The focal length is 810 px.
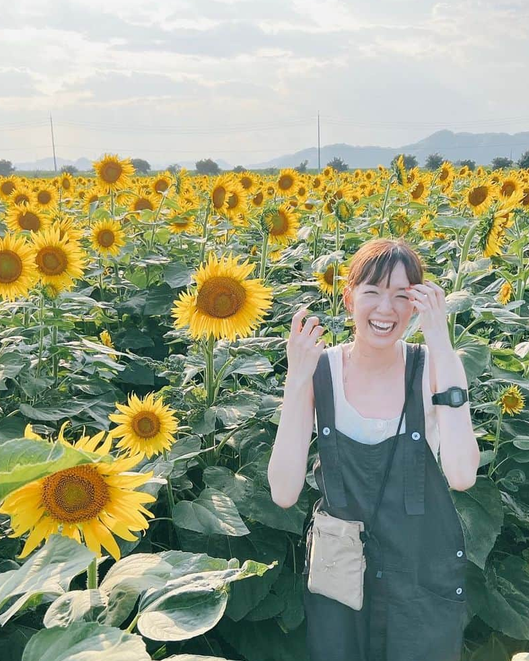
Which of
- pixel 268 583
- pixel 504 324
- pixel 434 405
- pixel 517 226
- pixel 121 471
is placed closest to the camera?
pixel 121 471

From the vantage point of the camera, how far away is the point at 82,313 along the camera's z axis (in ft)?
14.4

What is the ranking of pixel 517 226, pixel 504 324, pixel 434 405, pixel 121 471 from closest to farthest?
pixel 121 471
pixel 434 405
pixel 504 324
pixel 517 226

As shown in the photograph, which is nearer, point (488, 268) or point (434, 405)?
point (434, 405)

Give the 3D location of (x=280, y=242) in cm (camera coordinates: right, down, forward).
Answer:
(10, -55, 508)

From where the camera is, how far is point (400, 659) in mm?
2333

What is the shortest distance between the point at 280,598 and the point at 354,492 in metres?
0.83

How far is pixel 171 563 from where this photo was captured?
1.60 m

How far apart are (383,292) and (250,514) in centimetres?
99

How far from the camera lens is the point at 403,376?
2.44 m

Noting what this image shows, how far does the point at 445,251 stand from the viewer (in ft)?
17.6

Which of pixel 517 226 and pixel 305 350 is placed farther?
pixel 517 226

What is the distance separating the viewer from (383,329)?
7.75ft

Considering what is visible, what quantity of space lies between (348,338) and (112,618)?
8.19 feet

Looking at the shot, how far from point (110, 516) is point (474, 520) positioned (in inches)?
67.3

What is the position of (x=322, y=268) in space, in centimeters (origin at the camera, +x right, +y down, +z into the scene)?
(30, -32, 419)

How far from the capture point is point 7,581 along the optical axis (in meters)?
1.24

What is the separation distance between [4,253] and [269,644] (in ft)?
6.50

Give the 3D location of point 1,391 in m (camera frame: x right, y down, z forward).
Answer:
(-1.13, 0.26, 3.53)

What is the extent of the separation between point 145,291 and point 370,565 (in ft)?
10.8

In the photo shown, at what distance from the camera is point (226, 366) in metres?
3.27

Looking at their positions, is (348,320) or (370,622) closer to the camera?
(370,622)

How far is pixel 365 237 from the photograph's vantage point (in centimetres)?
587
